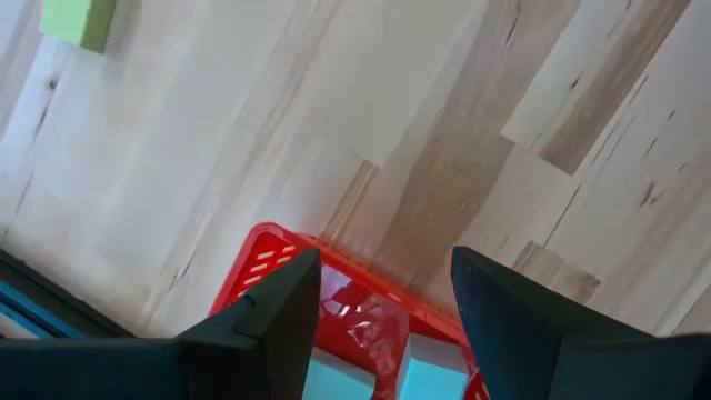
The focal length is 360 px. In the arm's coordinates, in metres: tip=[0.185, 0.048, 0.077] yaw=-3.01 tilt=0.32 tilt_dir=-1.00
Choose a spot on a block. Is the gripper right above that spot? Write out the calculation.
Block: pixel (74, 21)
Where the gripper would land: (399, 226)
Offset right in the picture ≈ -0.186 m
Offset up in the picture ≈ 0.118 m
Picture right, in the arm's axes = (cos(yaw), sin(yaw)) = (cos(-3.01), sin(-3.01)) = (-0.991, -0.131)
Picture up, in the arm's axes = (-sin(yaw), cos(yaw)) = (0.131, -0.991)
Move = offset right * picture right + offset up * picture up = -0.186 * (-0.991, -0.131) + 0.118 * (0.131, -0.991) = (0.200, -0.093) m
New position = tip + move = (0.185, 0.048) + (0.200, -0.093) = (0.385, -0.045) m
Distance to move = sqrt(0.200^2 + (-0.093)^2) = 0.221 m
Lined up (within 0.02 m)? 0.221 >= 0.02, so no
